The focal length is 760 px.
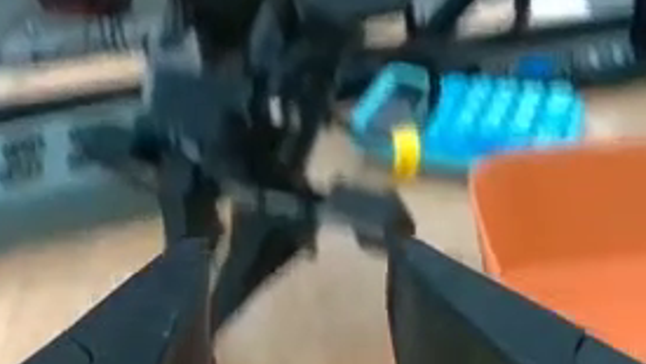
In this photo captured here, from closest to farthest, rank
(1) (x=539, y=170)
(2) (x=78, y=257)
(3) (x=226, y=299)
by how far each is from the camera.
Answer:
(3) (x=226, y=299) < (1) (x=539, y=170) < (2) (x=78, y=257)

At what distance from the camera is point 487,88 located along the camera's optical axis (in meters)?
0.60

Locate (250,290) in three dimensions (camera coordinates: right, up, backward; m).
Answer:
(-0.038, -0.054, -0.388)

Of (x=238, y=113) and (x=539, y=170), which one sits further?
(x=539, y=170)

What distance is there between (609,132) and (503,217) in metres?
0.17

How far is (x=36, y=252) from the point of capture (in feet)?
1.68

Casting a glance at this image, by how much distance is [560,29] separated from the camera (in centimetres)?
70.0

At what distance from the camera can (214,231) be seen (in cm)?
40.2

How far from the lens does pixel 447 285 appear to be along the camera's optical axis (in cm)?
9.1

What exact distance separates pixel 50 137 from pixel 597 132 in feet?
1.34

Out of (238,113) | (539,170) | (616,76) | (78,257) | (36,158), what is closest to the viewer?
(238,113)

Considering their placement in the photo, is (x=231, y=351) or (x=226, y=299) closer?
(x=226, y=299)

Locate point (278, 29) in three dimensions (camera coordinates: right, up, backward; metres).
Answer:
(-0.022, 0.073, -0.360)

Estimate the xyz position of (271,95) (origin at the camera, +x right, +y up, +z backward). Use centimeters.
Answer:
(-2.5, 4.1, -35.4)

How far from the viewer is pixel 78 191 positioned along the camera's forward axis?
0.51 metres

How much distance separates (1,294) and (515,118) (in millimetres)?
371

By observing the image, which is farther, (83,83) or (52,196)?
(83,83)

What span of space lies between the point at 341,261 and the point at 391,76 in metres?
0.20

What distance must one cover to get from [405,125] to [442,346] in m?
0.49

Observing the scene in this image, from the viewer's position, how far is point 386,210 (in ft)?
1.17

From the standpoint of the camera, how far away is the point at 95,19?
2.92 meters

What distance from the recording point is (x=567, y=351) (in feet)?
0.25
